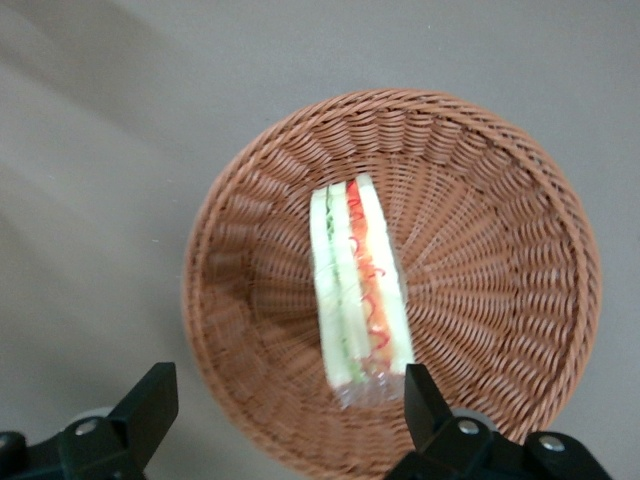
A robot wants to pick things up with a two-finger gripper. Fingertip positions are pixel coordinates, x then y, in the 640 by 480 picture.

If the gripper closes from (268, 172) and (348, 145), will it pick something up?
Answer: No

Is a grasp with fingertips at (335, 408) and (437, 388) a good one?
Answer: No

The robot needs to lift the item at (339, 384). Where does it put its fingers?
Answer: [[313, 351], [420, 329]]

